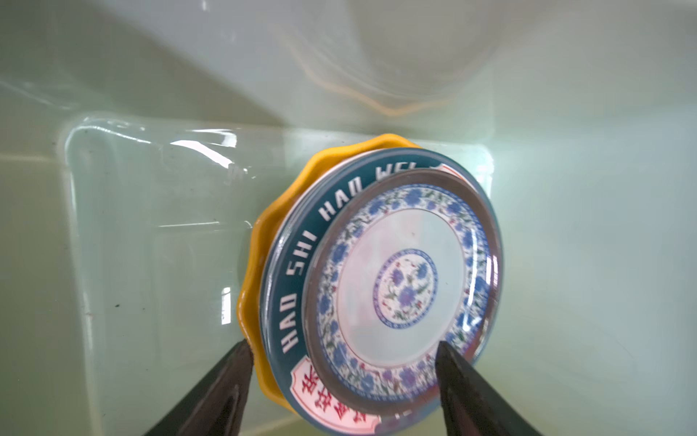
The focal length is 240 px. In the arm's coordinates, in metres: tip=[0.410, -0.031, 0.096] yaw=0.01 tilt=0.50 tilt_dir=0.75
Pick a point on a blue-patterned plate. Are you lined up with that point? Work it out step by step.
Blue-patterned plate: pixel (403, 283)
Spot straight below the gripper: (308, 297)
Offset right in the picture ≈ 0.068 m
Offset up in the picture ≈ -0.006 m (as if seen from straight overhead; perspective puts the point's pixel above the landing spot)
Picture right, in the arm's axes = (cos(yaw), sin(yaw)) = (cos(0.01), sin(0.01)) = (1.000, 0.010)
Picture up, in the arm's axes = (-sin(yaw), cos(yaw)) = (-0.010, 1.000)
Move = offset right × picture right + offset up × picture up = 0.068 × (1.000, 0.010) + (-0.006) × (-0.010, 1.000) = (0.068, -0.005) m
Goal = tip + move = (0.410, -0.031) + (0.068, -0.005) = (0.478, -0.036) m
Length of the move = √(0.068² + (-0.005)²) = 0.068 m
Lined up (within 0.02 m)? 0.068 ≥ 0.02, so no
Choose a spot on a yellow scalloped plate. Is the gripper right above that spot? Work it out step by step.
Yellow scalloped plate: pixel (330, 156)
Spot straight below the gripper: (308, 297)
Offset right in the picture ≈ 0.020 m
Offset up in the picture ≈ 0.075 m
Picture right, in the arm's axes = (cos(yaw), sin(yaw)) = (cos(0.01), sin(0.01)) = (1.000, 0.010)
Picture up, in the arm's axes = (-sin(yaw), cos(yaw)) = (-0.010, 1.000)
Move = offset right × picture right + offset up × picture up = 0.020 × (1.000, 0.010) + 0.075 × (-0.010, 1.000) = (0.019, 0.075) m
Goal = tip + move = (0.410, -0.031) + (0.019, 0.075) = (0.429, 0.044) m
Length of the move = √(0.019² + 0.075²) = 0.077 m
Lined up (within 0.02 m)? 0.077 ≥ 0.02, so no
